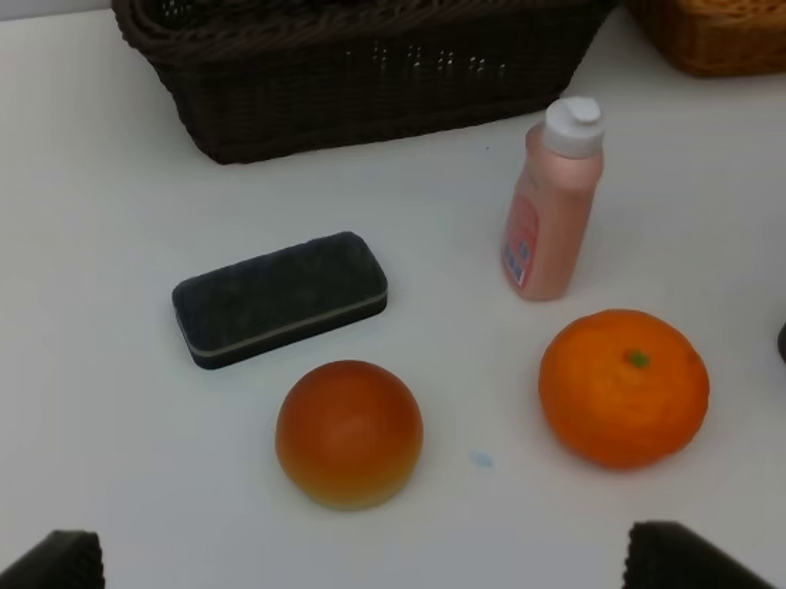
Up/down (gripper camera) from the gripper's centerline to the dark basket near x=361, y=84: up
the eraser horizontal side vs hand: left
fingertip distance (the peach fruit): 21.4 centimetres
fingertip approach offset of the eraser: 29.3 centimetres
